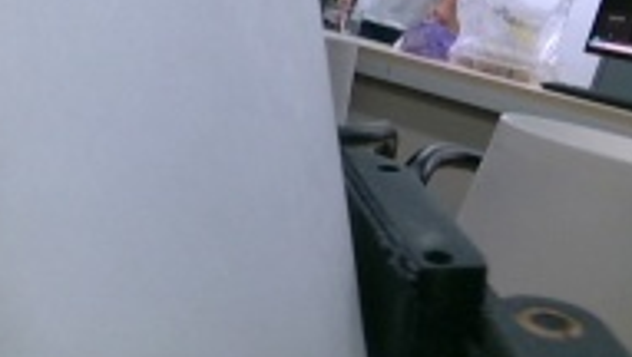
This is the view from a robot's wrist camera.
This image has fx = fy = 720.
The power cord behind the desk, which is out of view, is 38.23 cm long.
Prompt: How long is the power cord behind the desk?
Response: The power cord behind the desk is 38.23 cm long.

Prompt: Can you tell me which is farther away, the point at 554,147 or the point at 71,173? Tell me briefly.
Response: The point at 554,147 is farther.

Prompt: Which has more distance from the camera: the point at 223,229 or the point at 448,120? Tell me briefly.
Response: The point at 448,120, by depth.

Prompt: How far away from the viewer does the point at 21,137 sit? I need it in cm. Tell me briefly.
Response: 6.3 centimetres from the camera.

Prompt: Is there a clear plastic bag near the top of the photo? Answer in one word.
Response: Yes

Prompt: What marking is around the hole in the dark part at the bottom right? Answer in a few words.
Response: A tan or brassy ring

Prompt: Compute the norm of the vector from the point at 223,229 to the point at 21,137. I need it in cm. Tell me briefly.
Response: Straight line: 2.1 centimetres.

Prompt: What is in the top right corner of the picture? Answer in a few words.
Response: Part of a dark screen

